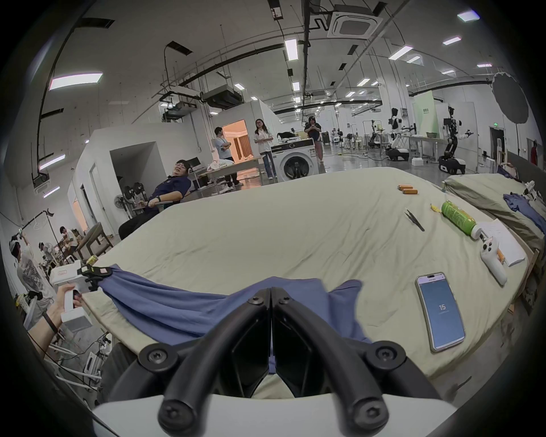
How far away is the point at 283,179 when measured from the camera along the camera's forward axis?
2253 mm

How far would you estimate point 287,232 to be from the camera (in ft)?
1.69

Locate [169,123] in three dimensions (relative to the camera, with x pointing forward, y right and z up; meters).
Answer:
(4.838, -4.122, 3.784)

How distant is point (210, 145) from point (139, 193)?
3881mm

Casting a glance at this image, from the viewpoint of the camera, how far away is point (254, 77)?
642.4 cm

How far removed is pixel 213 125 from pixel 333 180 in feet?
24.86

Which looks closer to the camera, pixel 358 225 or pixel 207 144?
pixel 358 225

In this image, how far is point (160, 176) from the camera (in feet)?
16.08

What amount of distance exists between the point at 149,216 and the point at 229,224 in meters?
1.27

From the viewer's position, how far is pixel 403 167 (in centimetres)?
292.1

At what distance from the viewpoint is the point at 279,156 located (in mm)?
2102

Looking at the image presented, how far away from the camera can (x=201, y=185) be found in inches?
241.69

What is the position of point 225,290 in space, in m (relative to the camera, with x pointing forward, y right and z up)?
(0.343, -0.111, -0.165)

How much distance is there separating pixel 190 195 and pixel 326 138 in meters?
6.72

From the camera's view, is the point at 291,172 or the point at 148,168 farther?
the point at 148,168

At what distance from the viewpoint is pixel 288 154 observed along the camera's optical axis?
207.0 cm

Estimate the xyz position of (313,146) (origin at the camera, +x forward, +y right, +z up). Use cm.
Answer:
(197.4, 53.1, 95.9)

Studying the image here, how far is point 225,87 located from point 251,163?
472.5cm

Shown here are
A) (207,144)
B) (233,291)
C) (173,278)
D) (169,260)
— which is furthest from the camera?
(207,144)

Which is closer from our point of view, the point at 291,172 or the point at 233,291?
the point at 233,291

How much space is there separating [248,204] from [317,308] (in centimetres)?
69.0

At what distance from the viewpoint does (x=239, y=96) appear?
550.9 centimetres

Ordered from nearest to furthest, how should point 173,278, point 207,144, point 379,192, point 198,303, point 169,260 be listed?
1. point 198,303
2. point 173,278
3. point 169,260
4. point 379,192
5. point 207,144
